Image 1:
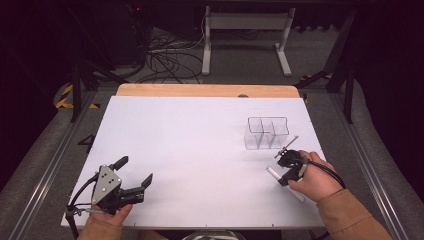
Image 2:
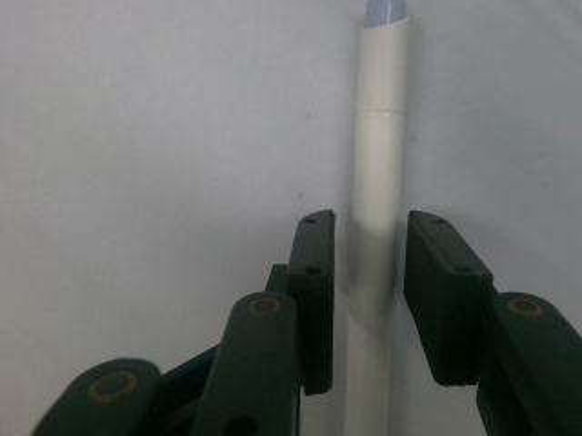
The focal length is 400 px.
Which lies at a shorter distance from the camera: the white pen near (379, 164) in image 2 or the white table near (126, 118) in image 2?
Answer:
white pen
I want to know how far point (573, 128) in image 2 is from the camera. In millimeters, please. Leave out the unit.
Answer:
102
